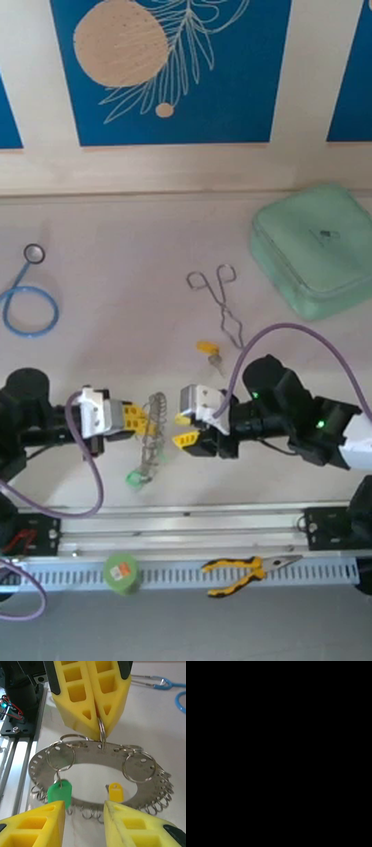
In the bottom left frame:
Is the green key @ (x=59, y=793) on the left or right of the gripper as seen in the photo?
Left
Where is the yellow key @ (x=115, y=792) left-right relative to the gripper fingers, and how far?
4.7 cm right
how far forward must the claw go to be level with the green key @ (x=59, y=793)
About 3.3 cm
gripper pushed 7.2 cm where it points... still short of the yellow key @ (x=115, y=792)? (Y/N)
Y
